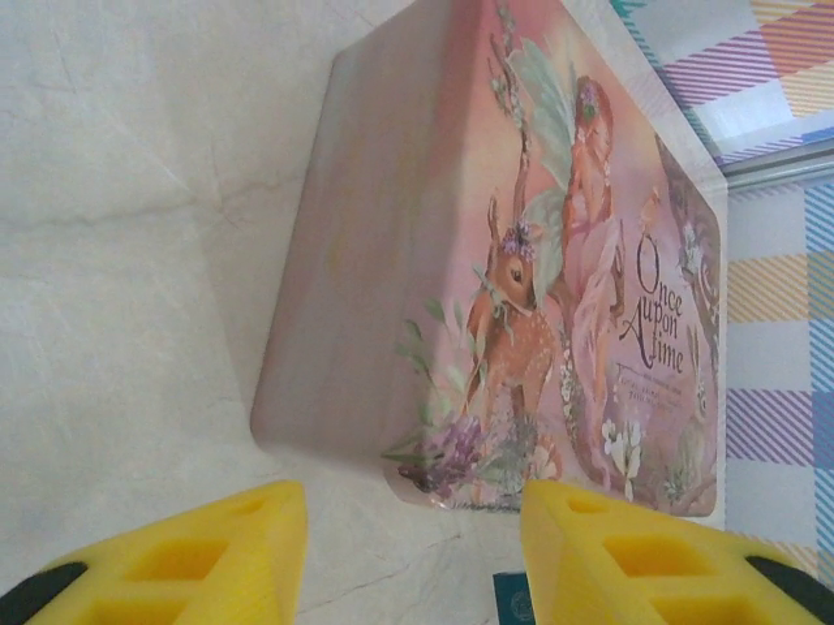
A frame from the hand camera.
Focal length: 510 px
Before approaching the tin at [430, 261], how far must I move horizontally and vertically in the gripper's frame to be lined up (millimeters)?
5 mm right, 26 mm up
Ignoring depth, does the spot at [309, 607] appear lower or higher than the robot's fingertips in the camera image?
lower
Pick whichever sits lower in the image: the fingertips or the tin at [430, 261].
the fingertips
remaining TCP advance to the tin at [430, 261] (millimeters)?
59 mm
